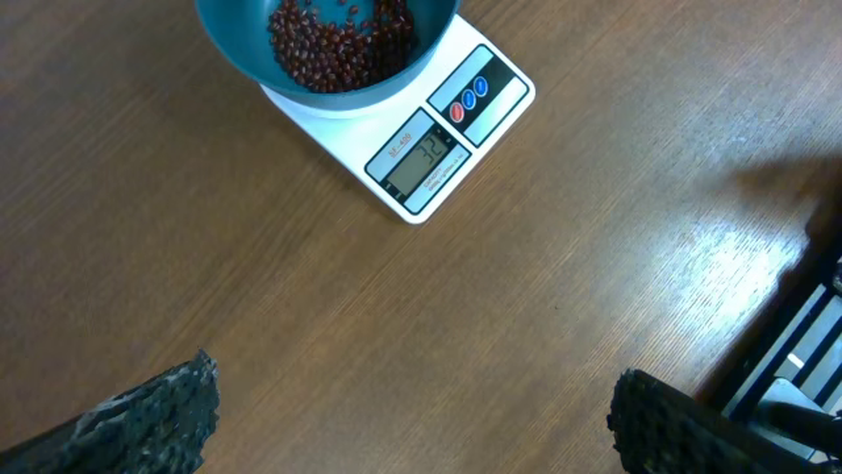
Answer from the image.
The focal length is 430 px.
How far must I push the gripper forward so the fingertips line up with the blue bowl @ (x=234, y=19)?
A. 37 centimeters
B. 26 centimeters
B

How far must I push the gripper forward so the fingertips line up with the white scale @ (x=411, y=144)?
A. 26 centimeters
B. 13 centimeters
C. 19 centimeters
A

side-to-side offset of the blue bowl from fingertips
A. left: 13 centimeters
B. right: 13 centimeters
A

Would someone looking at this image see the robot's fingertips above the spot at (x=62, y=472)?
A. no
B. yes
B

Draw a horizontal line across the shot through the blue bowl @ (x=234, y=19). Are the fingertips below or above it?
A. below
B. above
A

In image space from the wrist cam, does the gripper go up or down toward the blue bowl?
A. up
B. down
A

